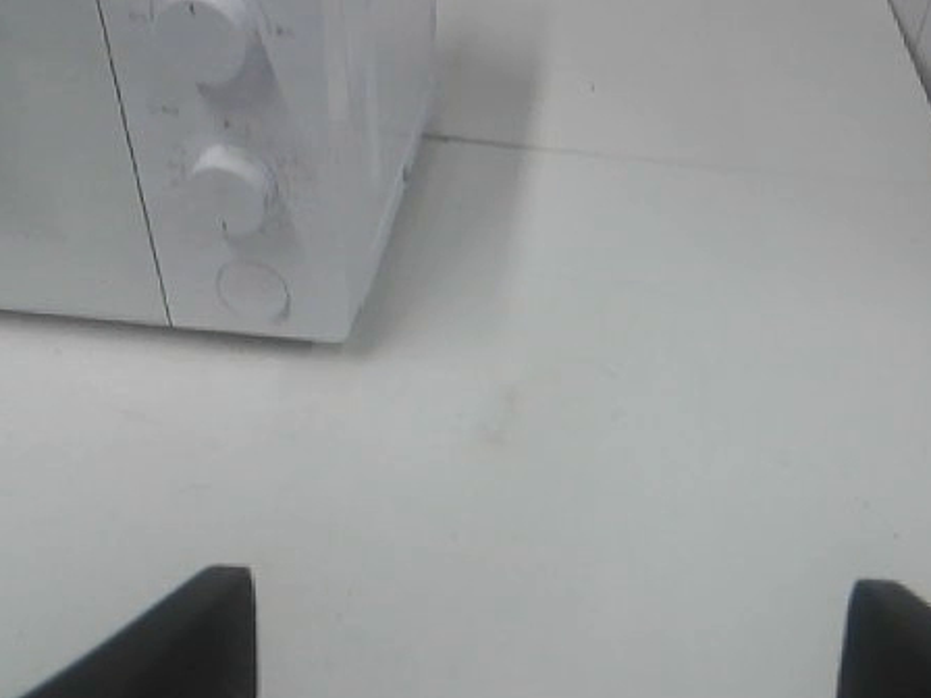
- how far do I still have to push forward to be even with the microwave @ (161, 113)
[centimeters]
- 37.1 centimeters forward.
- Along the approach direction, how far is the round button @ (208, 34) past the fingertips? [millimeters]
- Looks like 337 millimeters.
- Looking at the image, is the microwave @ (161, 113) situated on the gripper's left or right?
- left
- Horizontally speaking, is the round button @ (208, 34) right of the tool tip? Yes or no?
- No
